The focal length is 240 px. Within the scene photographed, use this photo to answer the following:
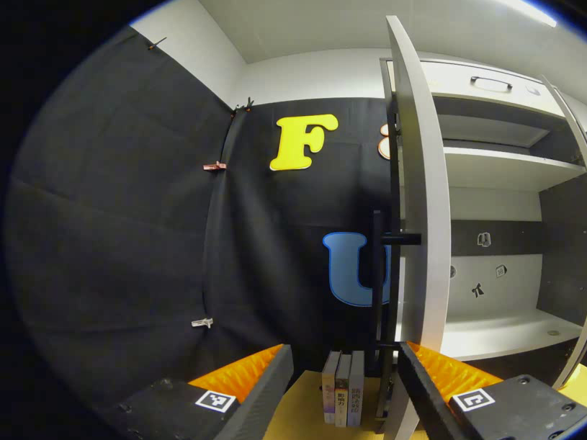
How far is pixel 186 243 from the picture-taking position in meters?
0.77

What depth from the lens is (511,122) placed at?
35.5 centimetres

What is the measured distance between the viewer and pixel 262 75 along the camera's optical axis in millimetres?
1179

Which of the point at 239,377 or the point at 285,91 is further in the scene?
the point at 285,91

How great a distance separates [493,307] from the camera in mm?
446

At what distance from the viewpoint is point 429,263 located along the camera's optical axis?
0.382 ft

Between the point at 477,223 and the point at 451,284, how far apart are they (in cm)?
22.3

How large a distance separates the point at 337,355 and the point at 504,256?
23.82 inches

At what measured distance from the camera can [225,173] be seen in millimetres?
954

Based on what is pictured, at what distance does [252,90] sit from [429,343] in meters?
1.46

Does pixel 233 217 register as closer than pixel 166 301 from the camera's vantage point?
No

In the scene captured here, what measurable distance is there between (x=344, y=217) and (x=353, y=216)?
0.03 metres

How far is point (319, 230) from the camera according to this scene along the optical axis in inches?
33.64

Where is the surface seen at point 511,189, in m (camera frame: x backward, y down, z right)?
(-0.464, -0.131, 0.648)

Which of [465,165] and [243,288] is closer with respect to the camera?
[465,165]

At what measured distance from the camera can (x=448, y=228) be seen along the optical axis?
11.5 centimetres

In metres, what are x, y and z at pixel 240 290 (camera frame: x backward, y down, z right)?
(-0.860, 0.308, -0.219)

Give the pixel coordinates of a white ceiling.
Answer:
[316,19]

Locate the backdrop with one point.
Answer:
[115, 227]
